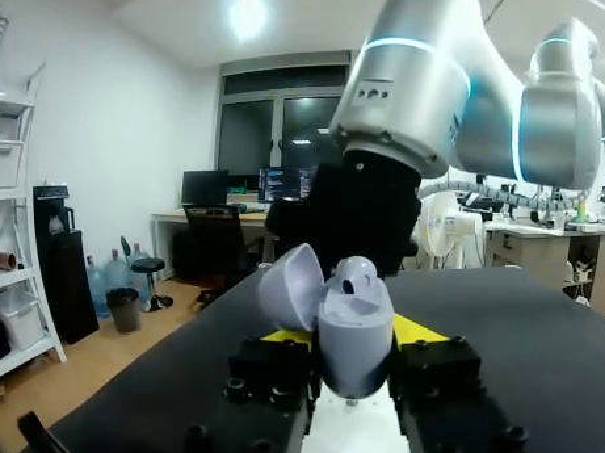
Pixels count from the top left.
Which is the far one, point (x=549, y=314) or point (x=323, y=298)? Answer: Point (x=549, y=314)
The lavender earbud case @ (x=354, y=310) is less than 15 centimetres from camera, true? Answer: Yes
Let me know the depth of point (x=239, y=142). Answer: 328.1 centimetres
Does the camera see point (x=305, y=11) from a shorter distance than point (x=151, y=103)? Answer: Yes
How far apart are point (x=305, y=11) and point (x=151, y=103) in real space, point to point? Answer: 175.6 centimetres
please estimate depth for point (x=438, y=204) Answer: 114.3 centimetres
